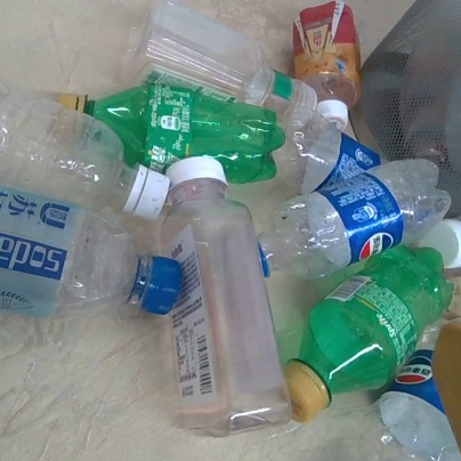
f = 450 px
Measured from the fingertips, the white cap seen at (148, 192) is 177 mm away.
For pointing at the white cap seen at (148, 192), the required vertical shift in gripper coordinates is down.
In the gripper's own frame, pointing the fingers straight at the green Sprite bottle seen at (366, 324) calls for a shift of 96 mm right and 121 mm down.
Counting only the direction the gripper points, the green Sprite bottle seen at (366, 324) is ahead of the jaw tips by 134 mm.
